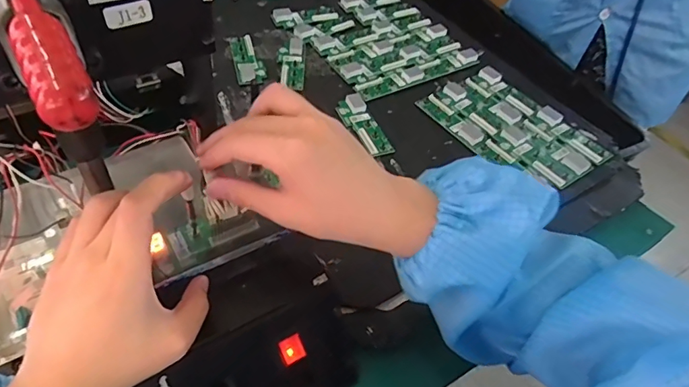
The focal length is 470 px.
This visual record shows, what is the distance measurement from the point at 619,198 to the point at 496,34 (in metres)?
0.719

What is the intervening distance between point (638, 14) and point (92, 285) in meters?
1.074

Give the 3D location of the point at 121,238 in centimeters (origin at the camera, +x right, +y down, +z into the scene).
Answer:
(-12.1, 2.5, 24.7)

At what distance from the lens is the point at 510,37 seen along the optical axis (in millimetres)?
1139

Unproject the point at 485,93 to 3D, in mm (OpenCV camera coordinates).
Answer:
(187, -133, 651)

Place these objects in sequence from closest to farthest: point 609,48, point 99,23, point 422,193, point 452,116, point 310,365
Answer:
1. point 99,23
2. point 422,193
3. point 310,365
4. point 452,116
5. point 609,48

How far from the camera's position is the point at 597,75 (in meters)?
1.087

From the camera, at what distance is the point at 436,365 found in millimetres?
406

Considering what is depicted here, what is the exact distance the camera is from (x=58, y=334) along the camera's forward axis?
0.238m

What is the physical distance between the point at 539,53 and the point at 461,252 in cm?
95.0

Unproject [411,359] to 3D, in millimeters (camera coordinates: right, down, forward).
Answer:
(58, 146, 410)

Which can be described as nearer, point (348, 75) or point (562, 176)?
point (562, 176)

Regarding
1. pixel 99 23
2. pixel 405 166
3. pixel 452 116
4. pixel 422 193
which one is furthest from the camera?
pixel 452 116

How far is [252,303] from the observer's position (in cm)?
36.6

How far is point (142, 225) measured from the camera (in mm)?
251

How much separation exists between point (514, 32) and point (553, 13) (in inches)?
4.03

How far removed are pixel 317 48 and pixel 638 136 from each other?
0.681 m

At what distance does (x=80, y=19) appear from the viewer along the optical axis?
0.818ft

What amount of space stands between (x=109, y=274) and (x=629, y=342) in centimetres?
30.6

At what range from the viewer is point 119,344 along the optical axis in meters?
0.242

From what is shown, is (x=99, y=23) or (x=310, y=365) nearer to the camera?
(x=99, y=23)

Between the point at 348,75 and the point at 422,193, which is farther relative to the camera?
the point at 348,75

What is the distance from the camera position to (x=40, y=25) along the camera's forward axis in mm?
178
